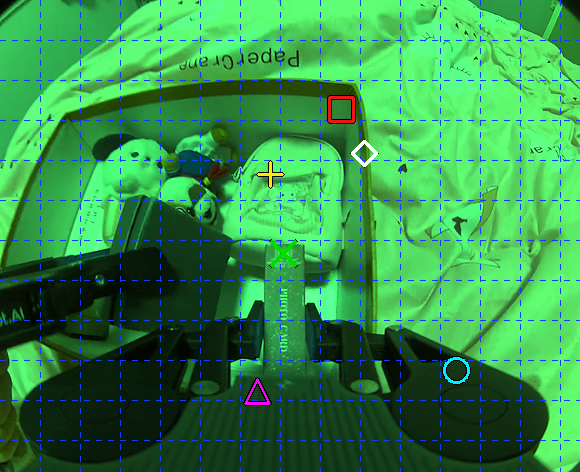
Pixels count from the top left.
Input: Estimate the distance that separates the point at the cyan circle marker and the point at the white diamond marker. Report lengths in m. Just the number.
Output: 0.135
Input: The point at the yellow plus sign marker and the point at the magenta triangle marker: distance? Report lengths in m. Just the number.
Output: 0.181
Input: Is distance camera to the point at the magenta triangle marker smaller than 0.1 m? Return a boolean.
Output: True
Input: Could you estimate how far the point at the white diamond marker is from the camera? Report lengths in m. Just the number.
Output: 0.157
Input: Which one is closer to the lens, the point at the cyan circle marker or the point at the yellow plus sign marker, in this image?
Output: point at the cyan circle marker
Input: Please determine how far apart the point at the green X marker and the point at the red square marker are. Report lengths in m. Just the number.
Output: 0.133
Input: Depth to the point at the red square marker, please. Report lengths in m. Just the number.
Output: 0.196
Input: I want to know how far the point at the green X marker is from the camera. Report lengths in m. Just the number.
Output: 0.145
